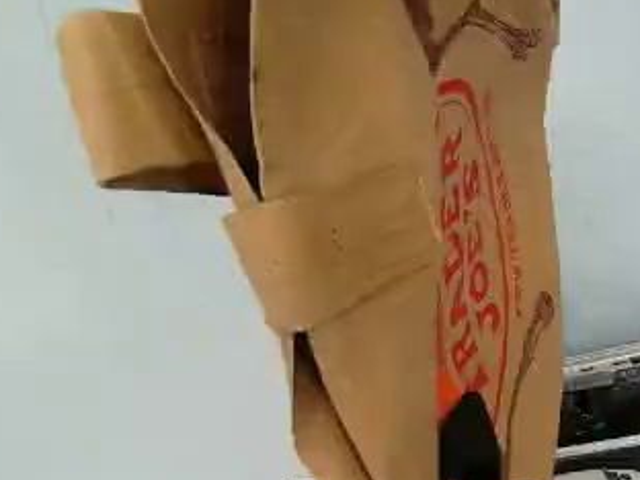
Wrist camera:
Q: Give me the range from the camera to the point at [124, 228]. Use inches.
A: approximately 39.8 in
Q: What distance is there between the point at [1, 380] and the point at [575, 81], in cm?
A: approximately 127.4 cm
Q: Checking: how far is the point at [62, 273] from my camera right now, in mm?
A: approximately 1069 mm
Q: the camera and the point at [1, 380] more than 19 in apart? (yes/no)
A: yes
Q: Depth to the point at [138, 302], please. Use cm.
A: approximately 103.1 cm
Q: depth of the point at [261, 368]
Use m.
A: approximately 0.976 m
